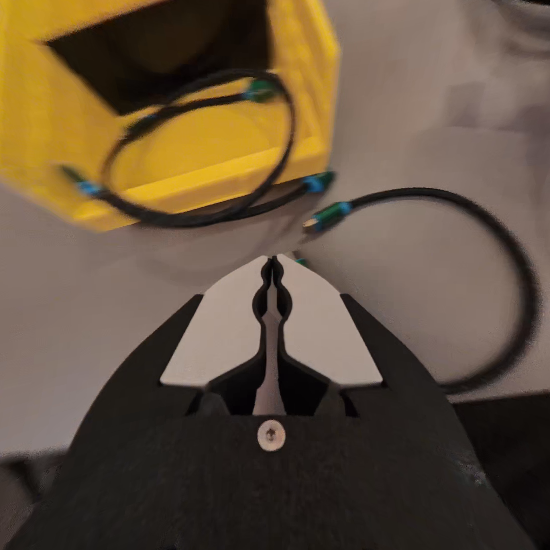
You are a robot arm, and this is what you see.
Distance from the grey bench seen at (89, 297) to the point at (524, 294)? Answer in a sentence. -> The real-world distance between the point at (524, 294) and the grey bench seen at (89, 297) is approximately 0.372 m.
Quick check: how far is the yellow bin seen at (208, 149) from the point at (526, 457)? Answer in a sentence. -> Taking depth into account, the yellow bin seen at (208, 149) and the point at (526, 457) are 0.370 m apart.
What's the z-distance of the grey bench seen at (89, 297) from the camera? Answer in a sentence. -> The grey bench seen at (89, 297) is at a depth of 0.222 m.
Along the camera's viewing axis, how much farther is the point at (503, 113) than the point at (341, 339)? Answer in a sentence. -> The point at (503, 113) sits deeper in the scene than the point at (341, 339), by 0.134 m.
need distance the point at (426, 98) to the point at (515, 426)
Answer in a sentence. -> The distance of the point at (426, 98) from the point at (515, 426) is about 0.290 m.
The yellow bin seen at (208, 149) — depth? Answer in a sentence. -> The yellow bin seen at (208, 149) has a depth from the camera of 0.235 m.
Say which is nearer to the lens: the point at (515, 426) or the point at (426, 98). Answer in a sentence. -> The nearer to the camera, of the point at (515, 426) and the point at (426, 98), is the point at (515, 426).
